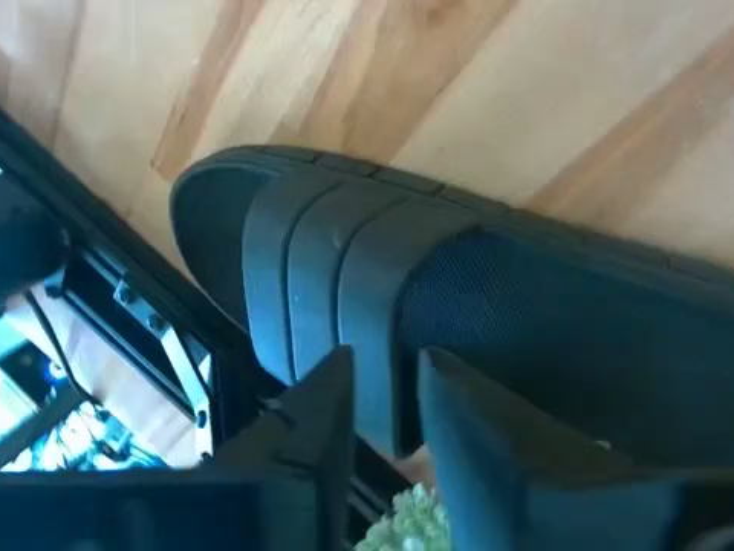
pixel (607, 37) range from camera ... 154 millimetres
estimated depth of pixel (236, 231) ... 201 millimetres
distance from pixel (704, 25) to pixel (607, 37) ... 24 millimetres
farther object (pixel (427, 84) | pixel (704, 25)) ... pixel (427, 84)
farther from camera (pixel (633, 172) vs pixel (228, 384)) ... pixel (228, 384)
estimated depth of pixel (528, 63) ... 164 millimetres
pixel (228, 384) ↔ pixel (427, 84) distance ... 181 millimetres
